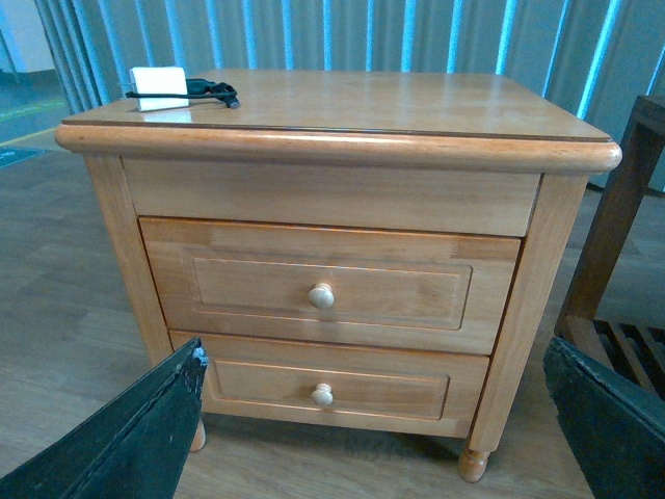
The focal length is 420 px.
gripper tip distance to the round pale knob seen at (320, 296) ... 31.1 cm
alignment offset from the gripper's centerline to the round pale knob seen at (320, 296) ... 2.1 cm left; 17.2 cm down
